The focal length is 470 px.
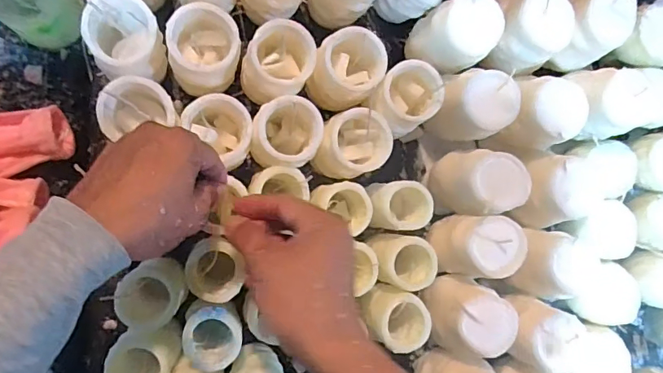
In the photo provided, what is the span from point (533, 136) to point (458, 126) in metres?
0.08

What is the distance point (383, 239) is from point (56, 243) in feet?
0.95

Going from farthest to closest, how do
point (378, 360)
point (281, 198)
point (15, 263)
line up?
point (281, 198) → point (378, 360) → point (15, 263)

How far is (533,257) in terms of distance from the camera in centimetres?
49.8

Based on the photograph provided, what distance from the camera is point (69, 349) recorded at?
19.23 inches

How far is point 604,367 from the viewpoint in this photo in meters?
0.52

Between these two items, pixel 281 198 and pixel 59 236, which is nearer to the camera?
pixel 59 236

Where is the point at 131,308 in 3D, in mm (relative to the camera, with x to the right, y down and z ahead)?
(-170, 104, 403)

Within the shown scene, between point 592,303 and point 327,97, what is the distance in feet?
1.22

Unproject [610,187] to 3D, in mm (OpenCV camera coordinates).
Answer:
(309, 1, 524)

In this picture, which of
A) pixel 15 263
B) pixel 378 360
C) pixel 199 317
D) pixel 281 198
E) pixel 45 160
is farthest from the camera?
pixel 45 160

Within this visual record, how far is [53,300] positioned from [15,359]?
0.04 metres

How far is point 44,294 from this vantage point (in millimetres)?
261

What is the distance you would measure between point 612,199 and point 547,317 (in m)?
0.16

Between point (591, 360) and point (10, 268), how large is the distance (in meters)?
0.54

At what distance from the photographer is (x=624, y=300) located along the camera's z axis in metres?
0.52

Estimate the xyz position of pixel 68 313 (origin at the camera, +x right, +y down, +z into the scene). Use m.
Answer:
(-0.153, 0.074, 0.276)

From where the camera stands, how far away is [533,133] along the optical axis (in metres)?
0.49

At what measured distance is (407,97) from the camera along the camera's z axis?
471mm

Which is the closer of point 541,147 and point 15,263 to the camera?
point 15,263

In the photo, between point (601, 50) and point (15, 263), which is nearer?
point (15, 263)

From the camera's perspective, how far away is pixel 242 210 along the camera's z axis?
36.5 centimetres

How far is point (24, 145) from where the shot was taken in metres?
0.45
